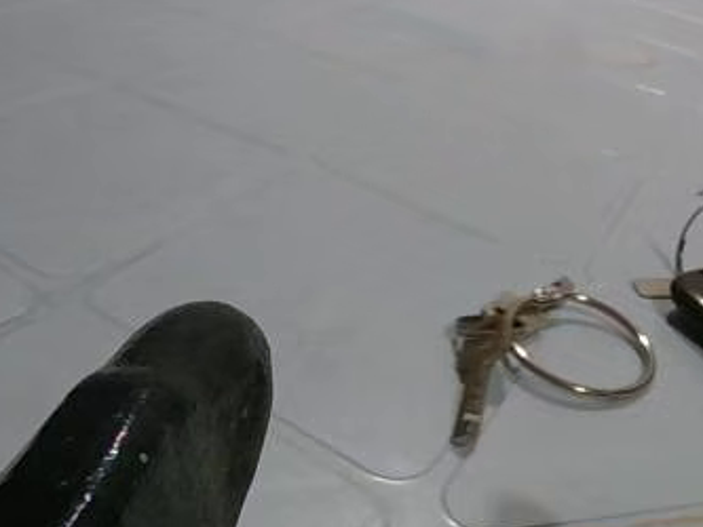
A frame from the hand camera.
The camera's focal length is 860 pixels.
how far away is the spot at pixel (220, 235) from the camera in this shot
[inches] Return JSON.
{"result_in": 10.2}

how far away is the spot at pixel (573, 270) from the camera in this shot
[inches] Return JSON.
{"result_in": 10.0}

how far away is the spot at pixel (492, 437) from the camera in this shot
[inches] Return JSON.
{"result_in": 7.3}

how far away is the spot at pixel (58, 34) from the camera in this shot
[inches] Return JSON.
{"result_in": 17.2}

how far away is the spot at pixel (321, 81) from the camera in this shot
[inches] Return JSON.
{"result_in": 15.9}

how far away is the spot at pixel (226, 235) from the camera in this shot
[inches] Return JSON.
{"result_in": 10.3}

